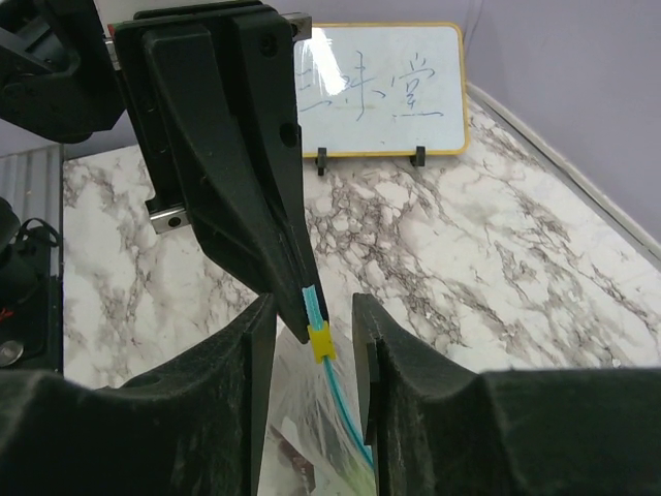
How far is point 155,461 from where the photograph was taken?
0.05 meters

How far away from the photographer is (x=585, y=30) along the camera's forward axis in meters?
0.55

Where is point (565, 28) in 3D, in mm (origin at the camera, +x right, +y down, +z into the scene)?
(338, -321, 581)

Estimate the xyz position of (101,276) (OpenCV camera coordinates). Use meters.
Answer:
(-0.291, 0.033, 0.509)

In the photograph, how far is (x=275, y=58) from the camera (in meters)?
0.15

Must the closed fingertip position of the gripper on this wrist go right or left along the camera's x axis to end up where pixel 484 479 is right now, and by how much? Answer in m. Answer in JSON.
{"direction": "right", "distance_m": 0.021}

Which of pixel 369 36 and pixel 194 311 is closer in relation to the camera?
pixel 194 311

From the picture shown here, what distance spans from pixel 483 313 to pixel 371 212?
0.20 m

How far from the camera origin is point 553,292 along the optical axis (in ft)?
1.61

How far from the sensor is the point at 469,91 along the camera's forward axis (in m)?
0.78

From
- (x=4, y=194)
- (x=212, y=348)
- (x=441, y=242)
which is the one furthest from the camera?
(x=4, y=194)

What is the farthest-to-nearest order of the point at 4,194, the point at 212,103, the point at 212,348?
the point at 4,194 > the point at 212,103 > the point at 212,348

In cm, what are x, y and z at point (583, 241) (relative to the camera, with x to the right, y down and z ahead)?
(33.7, -1.2, 54.1)

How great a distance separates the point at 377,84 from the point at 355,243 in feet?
0.85

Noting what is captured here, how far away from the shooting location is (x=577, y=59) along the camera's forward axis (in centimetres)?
57.7

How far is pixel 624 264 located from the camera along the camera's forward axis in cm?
51.8

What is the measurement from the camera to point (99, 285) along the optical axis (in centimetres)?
50.0

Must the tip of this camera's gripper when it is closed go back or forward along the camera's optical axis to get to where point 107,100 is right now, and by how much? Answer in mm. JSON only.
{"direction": "forward", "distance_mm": 85}

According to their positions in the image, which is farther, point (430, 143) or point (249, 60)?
point (430, 143)

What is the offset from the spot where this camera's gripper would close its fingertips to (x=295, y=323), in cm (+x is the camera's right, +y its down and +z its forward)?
(-0.8, 1.1, 1.5)

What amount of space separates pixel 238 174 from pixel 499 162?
578mm

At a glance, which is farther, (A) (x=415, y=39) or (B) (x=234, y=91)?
(A) (x=415, y=39)

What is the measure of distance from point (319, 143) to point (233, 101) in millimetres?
463

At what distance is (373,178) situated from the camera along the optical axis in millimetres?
616

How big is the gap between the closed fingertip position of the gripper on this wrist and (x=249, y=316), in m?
0.04

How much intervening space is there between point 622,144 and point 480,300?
31.0 centimetres

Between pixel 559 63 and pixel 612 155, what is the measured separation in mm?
162
